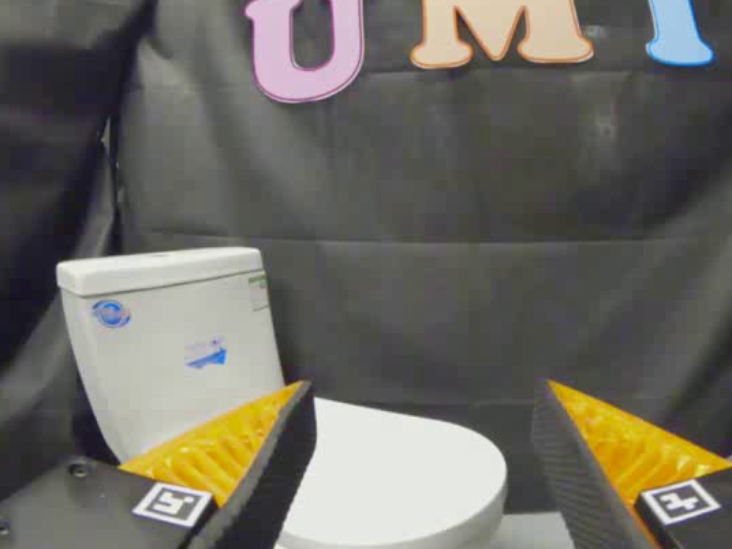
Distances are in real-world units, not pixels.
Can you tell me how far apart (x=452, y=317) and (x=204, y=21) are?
3.177ft

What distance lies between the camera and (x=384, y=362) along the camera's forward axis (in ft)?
3.07

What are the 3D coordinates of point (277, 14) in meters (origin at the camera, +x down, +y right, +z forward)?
(-0.636, -0.218, 0.809)

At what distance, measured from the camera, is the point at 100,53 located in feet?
2.50

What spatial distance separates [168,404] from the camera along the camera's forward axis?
623 mm

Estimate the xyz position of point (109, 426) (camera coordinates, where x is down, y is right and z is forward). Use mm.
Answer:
(281, -404, 573)

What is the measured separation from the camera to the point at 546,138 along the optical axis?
73.2 centimetres

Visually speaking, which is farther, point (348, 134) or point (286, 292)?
point (286, 292)

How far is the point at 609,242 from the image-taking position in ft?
2.52

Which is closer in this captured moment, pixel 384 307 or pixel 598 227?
pixel 598 227

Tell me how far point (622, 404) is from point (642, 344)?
0.16m

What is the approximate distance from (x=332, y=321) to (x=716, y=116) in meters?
0.95

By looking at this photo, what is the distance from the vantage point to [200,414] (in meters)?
0.67

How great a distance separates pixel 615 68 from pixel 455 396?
0.82 meters

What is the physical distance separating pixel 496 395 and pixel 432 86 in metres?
0.72

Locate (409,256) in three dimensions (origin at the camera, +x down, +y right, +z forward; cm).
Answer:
(-4.1, 8.4, 88.3)

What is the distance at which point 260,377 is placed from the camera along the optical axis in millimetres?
794

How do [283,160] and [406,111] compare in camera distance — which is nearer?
[406,111]

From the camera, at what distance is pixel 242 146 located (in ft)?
3.02

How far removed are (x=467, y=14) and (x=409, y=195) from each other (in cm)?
42.5

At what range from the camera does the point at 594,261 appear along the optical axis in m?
0.78
